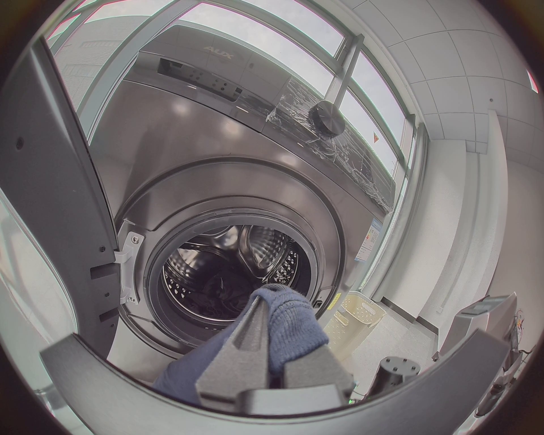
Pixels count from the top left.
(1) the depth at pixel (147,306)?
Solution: 17.4 centimeters
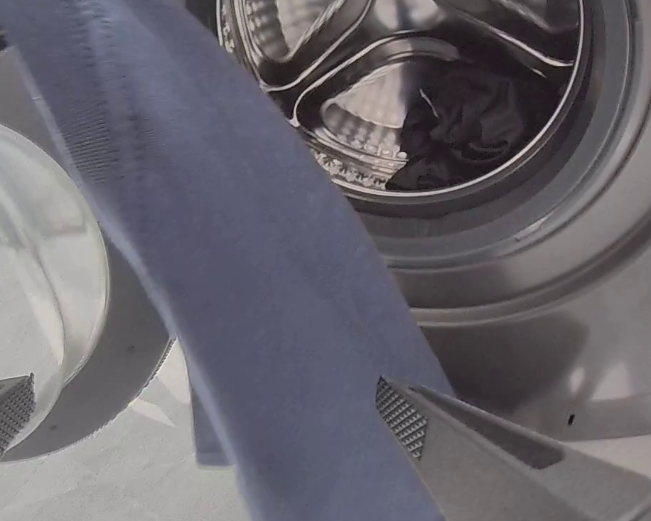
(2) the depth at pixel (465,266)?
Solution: 30.1 centimeters
